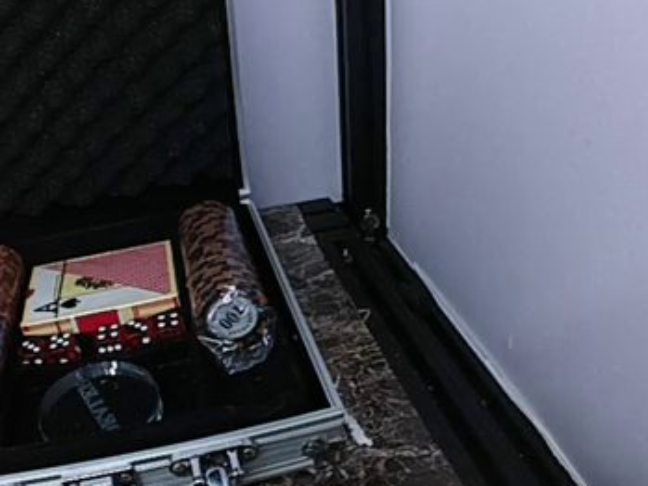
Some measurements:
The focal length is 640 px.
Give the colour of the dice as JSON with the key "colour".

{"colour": "red"}

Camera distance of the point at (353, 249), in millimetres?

430 mm

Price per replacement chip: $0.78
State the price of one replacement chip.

$0.78

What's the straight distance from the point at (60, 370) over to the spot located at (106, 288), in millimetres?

58 mm

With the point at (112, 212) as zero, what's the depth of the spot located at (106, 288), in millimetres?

-53 mm

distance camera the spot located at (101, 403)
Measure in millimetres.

280 mm

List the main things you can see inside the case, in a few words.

Poker chips, playing cards, dice, clear disc

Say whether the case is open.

Yes, it's open.

